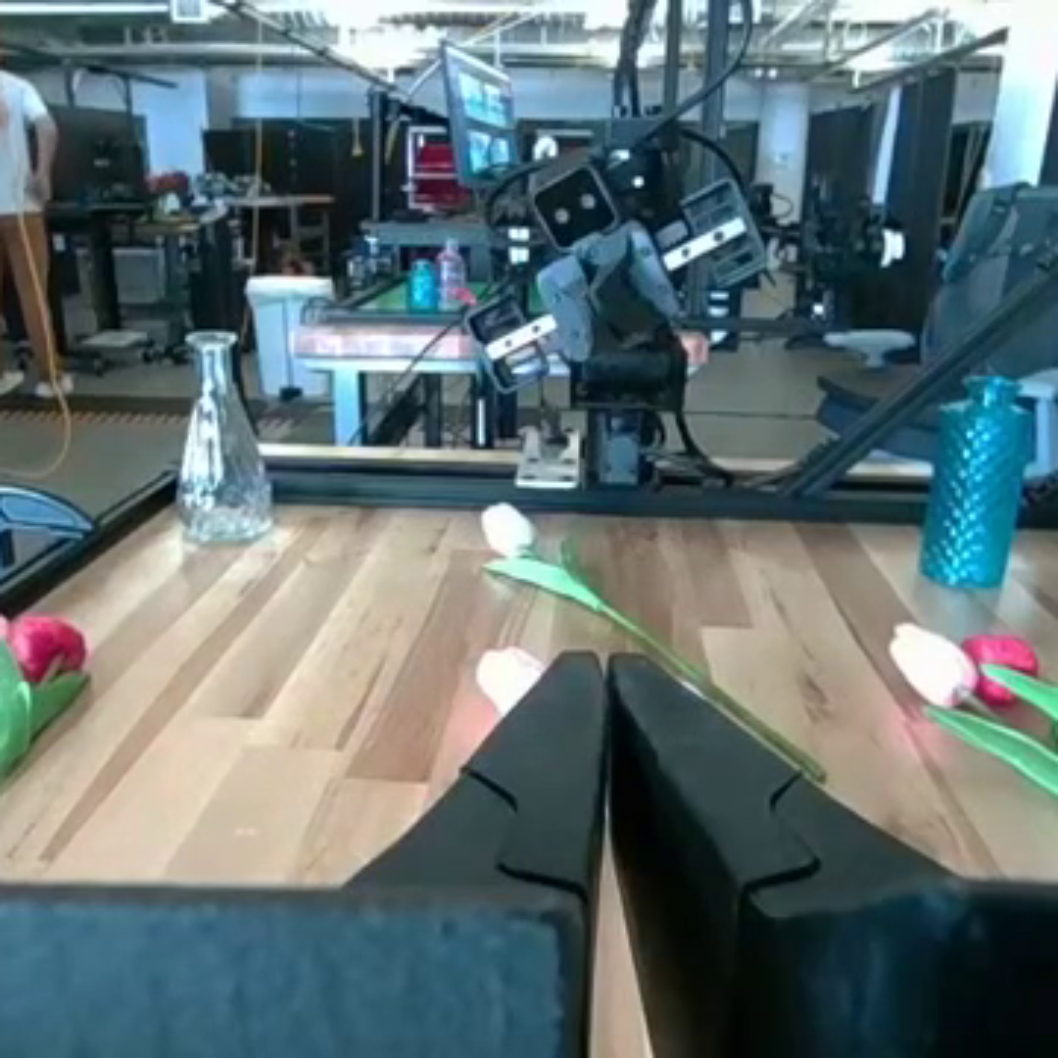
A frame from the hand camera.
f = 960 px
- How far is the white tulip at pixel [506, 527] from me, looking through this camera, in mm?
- It's about 659 mm away.
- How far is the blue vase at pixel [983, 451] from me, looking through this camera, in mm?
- It's about 603 mm away.
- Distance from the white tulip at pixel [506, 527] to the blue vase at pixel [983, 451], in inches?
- It's about 12.3 in.
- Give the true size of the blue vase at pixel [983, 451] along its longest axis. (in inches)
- Estimated 5.3 in.
